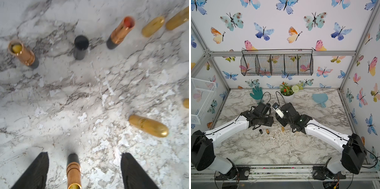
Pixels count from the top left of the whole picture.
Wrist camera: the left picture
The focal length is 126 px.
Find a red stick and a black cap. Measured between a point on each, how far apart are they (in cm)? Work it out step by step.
Red stick: pixel (120, 32), depth ~ 16.4 cm
Black cap: pixel (81, 47), depth ~ 16.3 cm
Offset in the image plane ~ 5.4 cm
Depth offset = 16.4 - 16.3 = 0.1 cm
Total distance = sqrt(offset in the image plane**2 + depth offset**2) = sqrt(5.4**2 + 0.1**2) = 5.4 cm
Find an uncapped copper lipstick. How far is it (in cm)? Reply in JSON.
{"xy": [73, 174], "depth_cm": 15.2}
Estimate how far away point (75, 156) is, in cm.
18.9
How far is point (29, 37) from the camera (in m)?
0.20
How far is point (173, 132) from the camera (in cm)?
22.1
